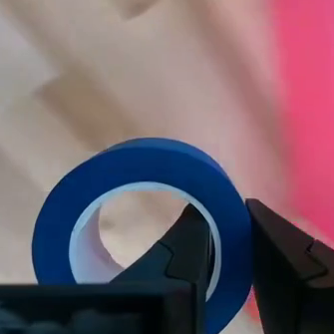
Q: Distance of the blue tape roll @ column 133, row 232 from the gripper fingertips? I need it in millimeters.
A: roughly 92 millimeters
